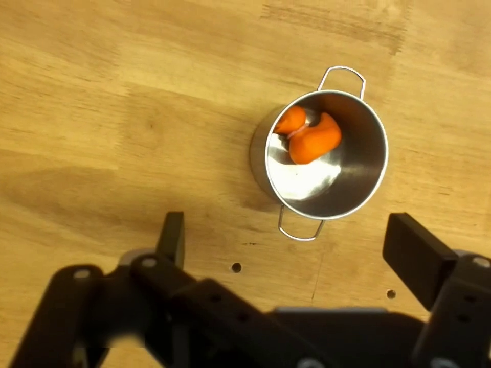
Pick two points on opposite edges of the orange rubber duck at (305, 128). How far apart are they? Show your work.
Actual size ~ 4.9 cm
Endpoints: (292, 106), (322, 155)
Apparent size = sqrt((322 - 292)**2 + (155 - 106)**2) = 57 px
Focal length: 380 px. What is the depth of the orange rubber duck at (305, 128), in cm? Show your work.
Distance = focal length * actual size / apparent size = 380 * 4.9 / 57 = 32.7 cm
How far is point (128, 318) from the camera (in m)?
0.114
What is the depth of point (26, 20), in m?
0.303
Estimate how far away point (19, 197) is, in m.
0.316
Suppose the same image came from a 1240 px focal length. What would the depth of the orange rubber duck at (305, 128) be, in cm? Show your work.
Distance = focal length * actual size / apparent size = 1240 * 4.9 / 57 = 106.6 cm
